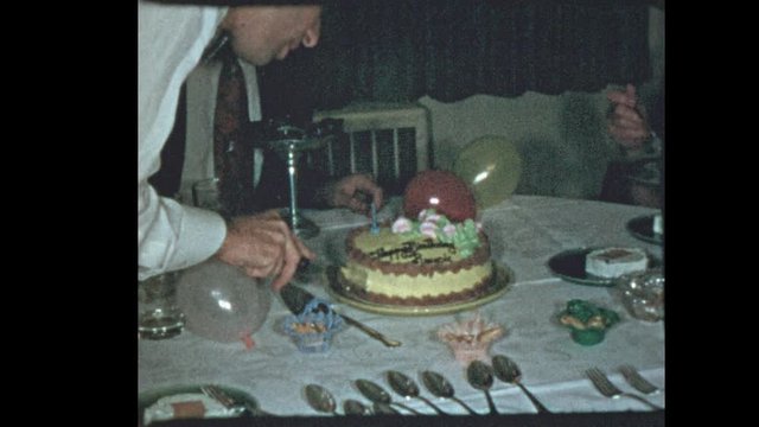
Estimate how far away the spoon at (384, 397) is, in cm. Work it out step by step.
Opposite edges: (361, 379), (412, 413)
True size parallel to the image plane ≈ 10.6 cm
Size in pixels = sqrt((412 - 361)^2 + (413 - 379)^2) = 61 px
Focal length ≈ 960 px
Distance = focal length * true size / size in pixels = 960 * 10.6 / 61 = 166.8 cm
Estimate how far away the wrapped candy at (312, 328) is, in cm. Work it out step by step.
Opposite edges: (295, 345), (335, 310)
True size parallel to the image plane ≈ 10.4 cm
Size in pixels = sqrt((335 - 295)^2 + (345 - 310)^2) = 53 px
Distance = focal length * true size / size in pixels = 960 * 10.4 / 53 = 188.4 cm
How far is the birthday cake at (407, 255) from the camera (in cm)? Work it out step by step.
Opposite edges: (340, 276), (491, 252)
True size parallel to the image plane ≈ 33.8 cm
Size in pixels = sqrt((491 - 340)^2 + (276 - 252)^2) = 153 px
Distance = focal length * true size / size in pixels = 960 * 33.8 / 153 = 212.1 cm
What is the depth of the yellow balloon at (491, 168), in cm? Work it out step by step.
Opposite edges: (472, 140), (510, 197)
True size parallel to the image plane ≈ 19.5 cm
Size in pixels = sqrt((510 - 472)^2 + (197 - 140)^2) = 69 px
Distance = focal length * true size / size in pixels = 960 * 19.5 / 69 = 271.3 cm
